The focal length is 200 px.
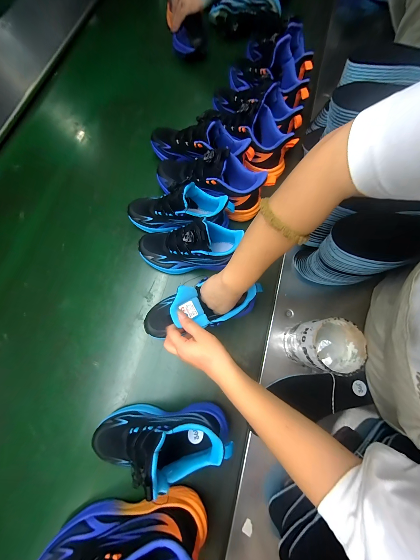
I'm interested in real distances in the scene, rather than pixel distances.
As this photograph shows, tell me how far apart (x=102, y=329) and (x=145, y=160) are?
468 mm

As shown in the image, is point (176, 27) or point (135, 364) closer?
point (135, 364)

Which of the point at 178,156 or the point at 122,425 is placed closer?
the point at 122,425

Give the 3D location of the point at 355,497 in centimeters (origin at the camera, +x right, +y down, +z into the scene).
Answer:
(14.3, 21.4, 20.1)

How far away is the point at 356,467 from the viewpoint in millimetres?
223

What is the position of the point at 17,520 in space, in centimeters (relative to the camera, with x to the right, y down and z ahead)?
(-32.0, 39.9, 33.9)

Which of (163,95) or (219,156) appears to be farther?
(163,95)

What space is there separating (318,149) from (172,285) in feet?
1.161

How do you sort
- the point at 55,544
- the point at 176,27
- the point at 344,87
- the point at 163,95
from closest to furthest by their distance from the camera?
the point at 55,544
the point at 344,87
the point at 176,27
the point at 163,95

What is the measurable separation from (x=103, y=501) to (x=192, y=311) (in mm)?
365

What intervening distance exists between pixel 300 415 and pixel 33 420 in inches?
19.00

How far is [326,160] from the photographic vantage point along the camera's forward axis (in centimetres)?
19.2

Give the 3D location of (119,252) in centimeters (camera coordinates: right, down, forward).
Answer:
(-21.4, -6.6, 48.5)

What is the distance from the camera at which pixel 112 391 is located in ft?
1.328

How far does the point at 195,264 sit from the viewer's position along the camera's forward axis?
1.415ft

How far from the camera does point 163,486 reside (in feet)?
0.903

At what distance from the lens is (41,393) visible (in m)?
0.402

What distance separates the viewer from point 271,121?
488 mm

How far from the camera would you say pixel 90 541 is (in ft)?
0.993

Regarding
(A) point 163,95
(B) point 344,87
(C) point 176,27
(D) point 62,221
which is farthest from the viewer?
(A) point 163,95

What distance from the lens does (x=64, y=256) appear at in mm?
481

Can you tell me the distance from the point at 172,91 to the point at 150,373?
1.071 meters

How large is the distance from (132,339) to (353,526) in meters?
0.399
